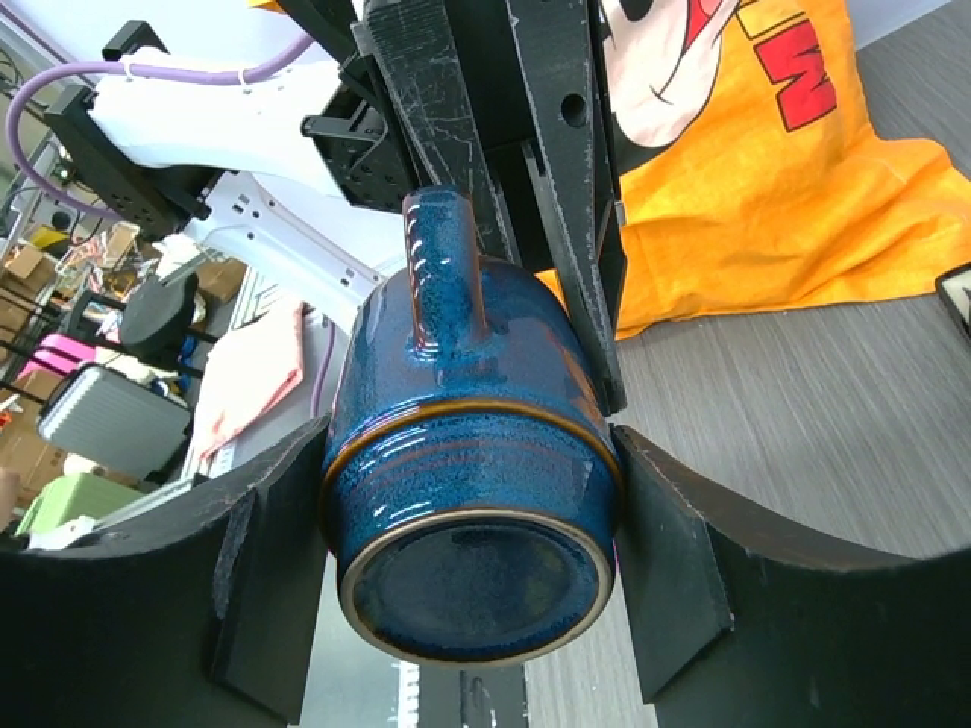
[request] Fingertips to the mug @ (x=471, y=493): how far in centimeters?
[reply] roughly 5.0 cm
